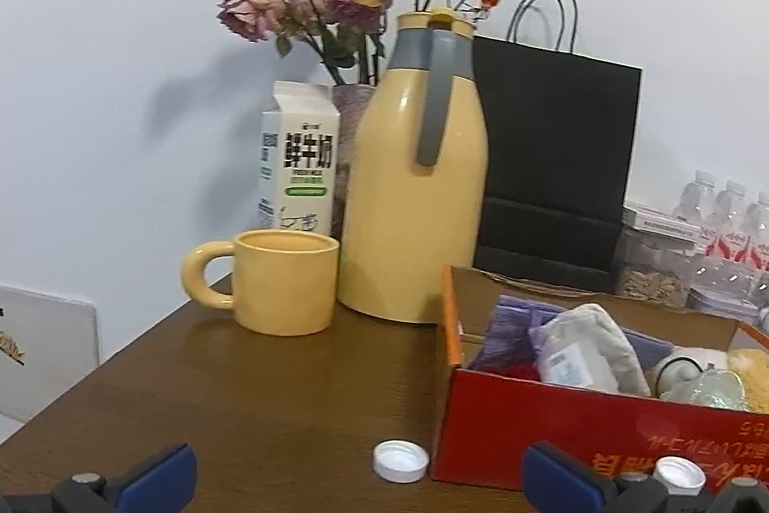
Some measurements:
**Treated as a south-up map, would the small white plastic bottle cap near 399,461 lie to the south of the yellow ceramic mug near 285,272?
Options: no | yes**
no

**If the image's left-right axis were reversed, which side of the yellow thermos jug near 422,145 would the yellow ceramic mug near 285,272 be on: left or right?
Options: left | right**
right

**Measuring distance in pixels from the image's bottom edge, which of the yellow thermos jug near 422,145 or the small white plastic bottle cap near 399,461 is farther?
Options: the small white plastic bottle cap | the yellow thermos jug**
the yellow thermos jug

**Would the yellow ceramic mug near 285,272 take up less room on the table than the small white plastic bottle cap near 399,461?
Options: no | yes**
no

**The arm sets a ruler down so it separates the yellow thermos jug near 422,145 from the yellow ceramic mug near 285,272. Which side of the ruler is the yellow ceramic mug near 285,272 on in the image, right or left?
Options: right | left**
left

